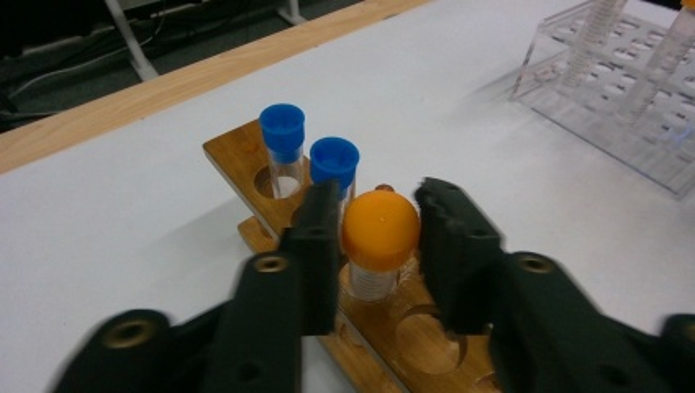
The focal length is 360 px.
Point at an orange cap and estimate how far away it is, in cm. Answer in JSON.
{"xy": [379, 220], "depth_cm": 8.4}
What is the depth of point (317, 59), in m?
0.389
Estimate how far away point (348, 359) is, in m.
0.176
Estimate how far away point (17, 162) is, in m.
0.318
